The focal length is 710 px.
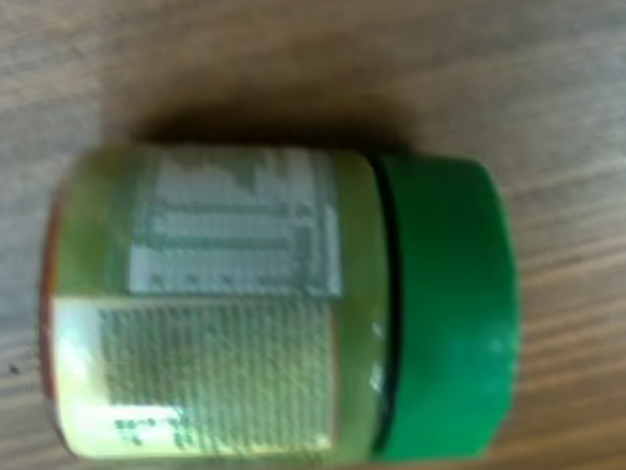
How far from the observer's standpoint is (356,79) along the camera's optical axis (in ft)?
0.524

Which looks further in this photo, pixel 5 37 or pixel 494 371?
pixel 5 37

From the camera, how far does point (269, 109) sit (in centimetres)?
16.2

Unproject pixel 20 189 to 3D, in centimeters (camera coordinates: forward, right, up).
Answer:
(17.0, -7.0, 1.1)

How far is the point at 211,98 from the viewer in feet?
0.525

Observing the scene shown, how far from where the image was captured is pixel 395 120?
6.56 inches

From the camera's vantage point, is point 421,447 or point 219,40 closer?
point 421,447

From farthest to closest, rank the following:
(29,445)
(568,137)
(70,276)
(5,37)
1. (29,445)
2. (568,137)
3. (5,37)
4. (70,276)

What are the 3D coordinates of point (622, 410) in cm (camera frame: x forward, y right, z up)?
(23.6, 10.6, -6.0)

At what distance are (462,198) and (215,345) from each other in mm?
52

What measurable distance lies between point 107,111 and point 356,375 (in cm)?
8.5

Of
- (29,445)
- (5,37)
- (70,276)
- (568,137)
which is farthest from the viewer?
(29,445)

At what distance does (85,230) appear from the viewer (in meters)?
0.119

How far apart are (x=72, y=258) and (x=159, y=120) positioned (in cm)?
5.5

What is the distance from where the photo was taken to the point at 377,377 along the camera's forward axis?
12.0cm

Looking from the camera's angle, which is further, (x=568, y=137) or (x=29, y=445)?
(x=29, y=445)

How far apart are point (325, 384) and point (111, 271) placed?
0.040 meters

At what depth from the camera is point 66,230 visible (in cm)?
12.0

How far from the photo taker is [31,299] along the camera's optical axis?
18.9 centimetres

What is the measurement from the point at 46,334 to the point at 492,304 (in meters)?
0.076

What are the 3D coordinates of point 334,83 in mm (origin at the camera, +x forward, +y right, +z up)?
(160, 5, 34)

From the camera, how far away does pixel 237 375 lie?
4.62 inches

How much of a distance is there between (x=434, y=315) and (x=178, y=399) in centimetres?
4.5
